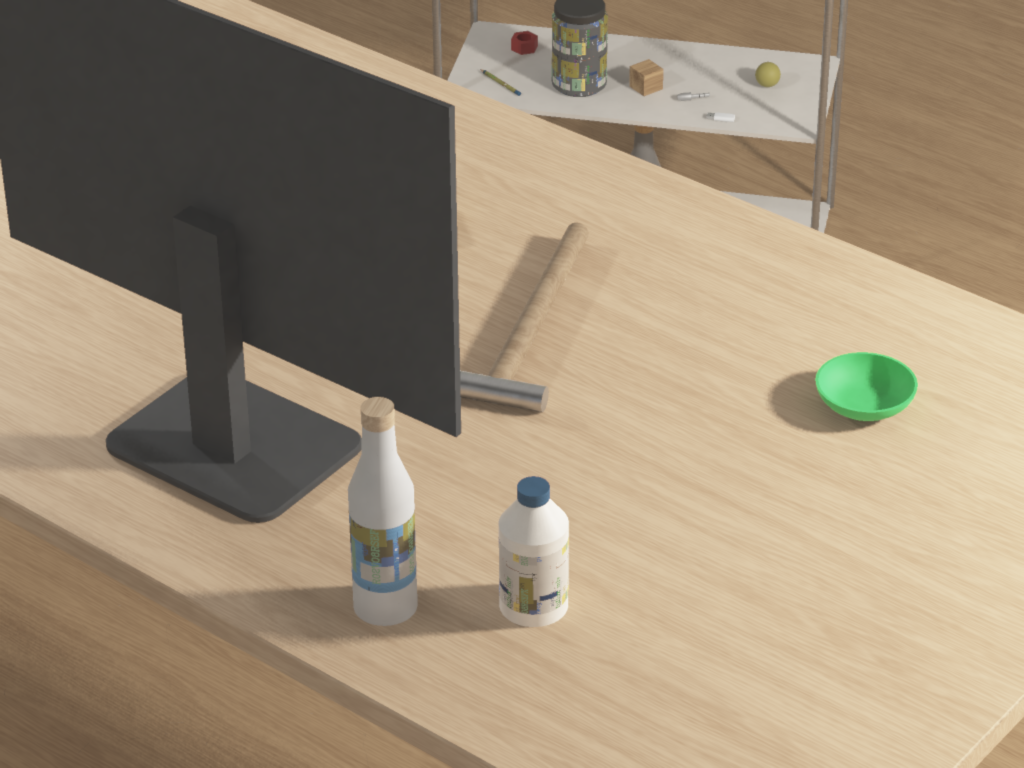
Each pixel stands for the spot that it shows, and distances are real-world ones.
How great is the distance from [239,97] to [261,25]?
98.3 centimetres

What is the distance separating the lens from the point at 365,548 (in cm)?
267.4

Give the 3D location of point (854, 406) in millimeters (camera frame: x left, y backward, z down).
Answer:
(-348, -2986, 23)

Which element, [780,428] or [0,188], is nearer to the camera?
[780,428]

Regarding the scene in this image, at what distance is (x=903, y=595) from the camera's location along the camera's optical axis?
275.4 centimetres

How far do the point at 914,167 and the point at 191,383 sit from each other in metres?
2.298

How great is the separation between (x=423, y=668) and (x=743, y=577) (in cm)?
32.5

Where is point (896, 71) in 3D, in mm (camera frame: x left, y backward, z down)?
(-679, -5182, -552)

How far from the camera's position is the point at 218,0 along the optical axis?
12.094 feet

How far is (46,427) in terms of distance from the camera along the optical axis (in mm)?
2973

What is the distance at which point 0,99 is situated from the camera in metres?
2.892

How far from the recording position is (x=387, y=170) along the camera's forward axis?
2597 millimetres

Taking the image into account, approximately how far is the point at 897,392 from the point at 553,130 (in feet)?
2.070

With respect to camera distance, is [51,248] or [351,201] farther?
[51,248]

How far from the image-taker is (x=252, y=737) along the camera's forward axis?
3818 millimetres

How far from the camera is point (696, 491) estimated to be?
9.457 feet

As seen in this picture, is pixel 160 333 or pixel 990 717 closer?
pixel 990 717
